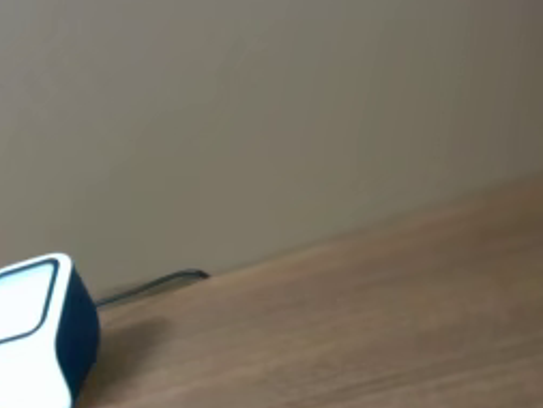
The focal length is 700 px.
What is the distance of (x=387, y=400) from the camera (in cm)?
40.4

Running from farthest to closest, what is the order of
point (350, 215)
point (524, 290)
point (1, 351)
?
point (350, 215) > point (1, 351) > point (524, 290)

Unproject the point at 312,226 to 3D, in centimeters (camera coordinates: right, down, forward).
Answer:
(3.7, 2.2, 63.5)

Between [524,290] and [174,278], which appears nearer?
[524,290]

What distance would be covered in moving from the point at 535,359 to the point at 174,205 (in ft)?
1.132

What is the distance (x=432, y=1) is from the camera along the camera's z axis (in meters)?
0.564

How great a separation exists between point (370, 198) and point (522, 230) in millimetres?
140

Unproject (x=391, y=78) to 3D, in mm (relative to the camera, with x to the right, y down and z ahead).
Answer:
(98, -102, 586)

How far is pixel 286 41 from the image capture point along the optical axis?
0.575 metres

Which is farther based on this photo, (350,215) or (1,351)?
(350,215)

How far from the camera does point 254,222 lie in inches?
24.94

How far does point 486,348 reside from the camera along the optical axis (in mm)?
416

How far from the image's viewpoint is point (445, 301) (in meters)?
0.480

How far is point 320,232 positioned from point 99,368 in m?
0.228

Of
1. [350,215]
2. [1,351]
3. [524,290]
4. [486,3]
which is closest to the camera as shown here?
[524,290]

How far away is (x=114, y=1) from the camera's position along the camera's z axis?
1.849 ft

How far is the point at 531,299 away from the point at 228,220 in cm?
28.1

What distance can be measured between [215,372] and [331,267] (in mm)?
146

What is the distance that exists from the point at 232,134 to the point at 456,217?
20.3cm

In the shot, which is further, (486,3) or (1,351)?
(486,3)

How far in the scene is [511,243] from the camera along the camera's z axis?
52.1 centimetres

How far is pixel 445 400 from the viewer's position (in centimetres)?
38.5

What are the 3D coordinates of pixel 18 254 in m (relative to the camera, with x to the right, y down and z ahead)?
(-0.237, 0.048, 0.646)
